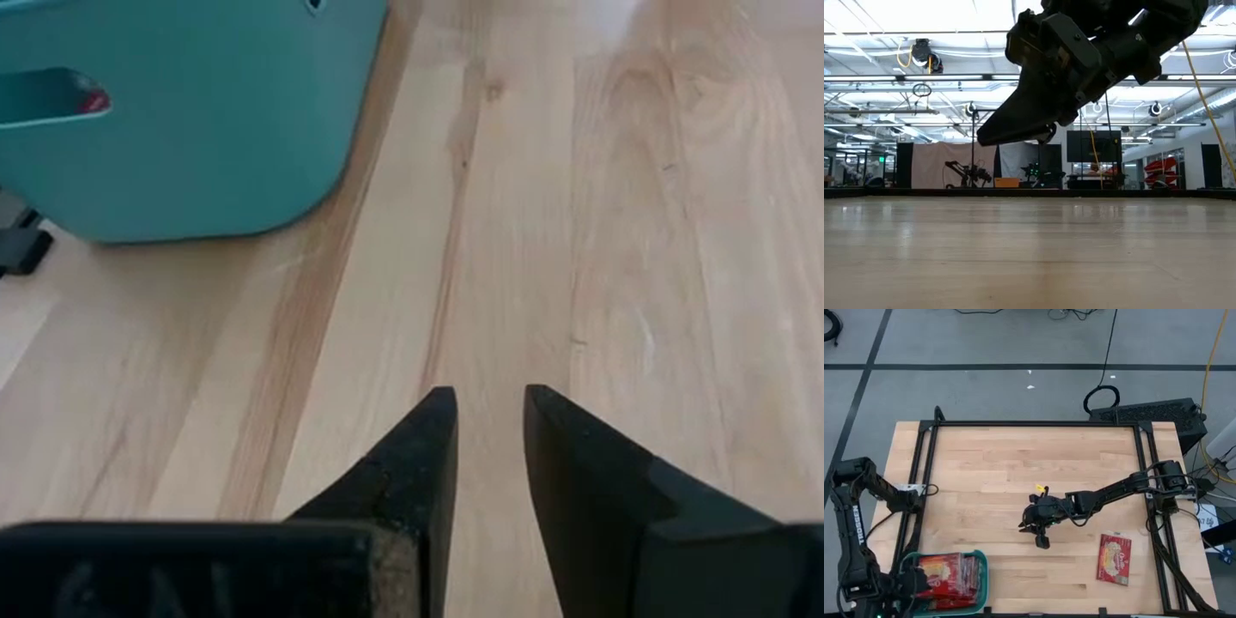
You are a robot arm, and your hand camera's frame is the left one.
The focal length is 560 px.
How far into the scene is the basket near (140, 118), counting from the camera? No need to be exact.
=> It's 19 cm away.
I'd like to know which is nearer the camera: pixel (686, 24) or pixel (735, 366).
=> Going with pixel (735, 366).
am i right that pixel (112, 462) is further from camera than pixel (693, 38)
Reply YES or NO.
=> NO
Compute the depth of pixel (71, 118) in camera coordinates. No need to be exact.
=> 19 cm.
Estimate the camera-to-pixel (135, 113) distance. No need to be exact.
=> 19 cm.
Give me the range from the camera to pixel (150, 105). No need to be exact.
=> It's roughly 19 cm from the lens.
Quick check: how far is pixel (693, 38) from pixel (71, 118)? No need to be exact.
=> Approximately 28 cm.
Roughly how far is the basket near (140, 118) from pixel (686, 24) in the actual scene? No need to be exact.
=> It comes to 26 cm.
